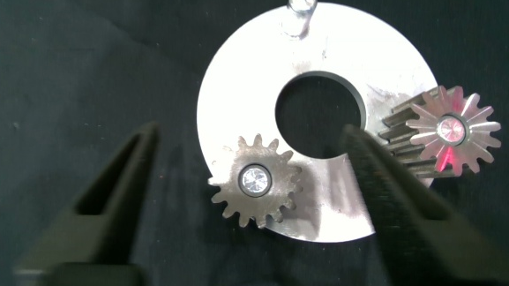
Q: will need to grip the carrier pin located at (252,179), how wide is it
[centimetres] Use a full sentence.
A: A gripper closing on the carrier pin located at (252,179) needs an opening of about 1.5 cm.
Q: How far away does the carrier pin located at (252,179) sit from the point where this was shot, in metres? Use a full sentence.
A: The carrier pin located at (252,179) is at a depth of 0.139 m.
